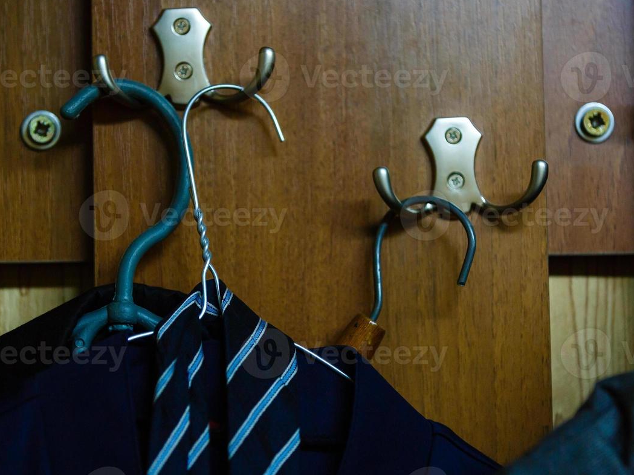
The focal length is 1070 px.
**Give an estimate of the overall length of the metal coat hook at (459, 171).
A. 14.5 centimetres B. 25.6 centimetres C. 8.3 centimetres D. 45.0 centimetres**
C

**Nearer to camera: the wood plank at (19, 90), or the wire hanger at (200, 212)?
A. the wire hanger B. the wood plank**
A

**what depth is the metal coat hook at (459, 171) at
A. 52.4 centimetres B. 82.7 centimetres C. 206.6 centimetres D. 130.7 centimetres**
A

